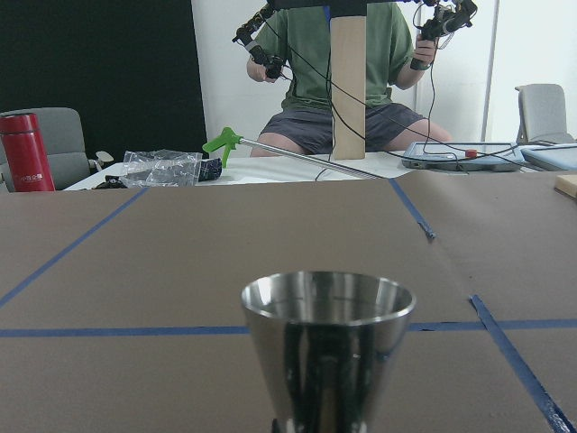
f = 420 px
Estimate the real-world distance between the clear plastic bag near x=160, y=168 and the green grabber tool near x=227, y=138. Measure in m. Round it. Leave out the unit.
0.31
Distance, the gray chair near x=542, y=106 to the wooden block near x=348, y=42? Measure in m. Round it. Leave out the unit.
1.32
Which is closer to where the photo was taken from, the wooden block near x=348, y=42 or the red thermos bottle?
red thermos bottle
